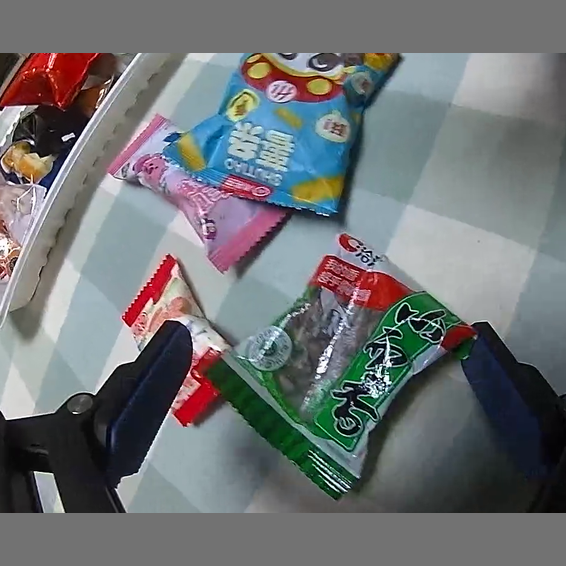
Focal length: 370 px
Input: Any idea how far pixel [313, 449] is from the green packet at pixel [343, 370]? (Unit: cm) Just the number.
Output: 2.8
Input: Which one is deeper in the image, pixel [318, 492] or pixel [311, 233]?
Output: pixel [311, 233]
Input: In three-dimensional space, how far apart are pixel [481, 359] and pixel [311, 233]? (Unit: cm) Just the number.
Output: 8.5
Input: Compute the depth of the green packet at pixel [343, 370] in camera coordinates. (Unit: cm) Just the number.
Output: 11.8
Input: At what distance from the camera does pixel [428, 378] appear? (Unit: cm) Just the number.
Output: 12.1
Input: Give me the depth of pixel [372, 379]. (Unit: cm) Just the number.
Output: 11.4
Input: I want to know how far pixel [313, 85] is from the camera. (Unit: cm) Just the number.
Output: 14.4
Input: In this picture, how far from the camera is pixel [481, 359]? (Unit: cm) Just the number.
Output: 9.7
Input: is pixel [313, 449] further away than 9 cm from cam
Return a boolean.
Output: true
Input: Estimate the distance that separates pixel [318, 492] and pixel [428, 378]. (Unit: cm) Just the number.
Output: 6.2
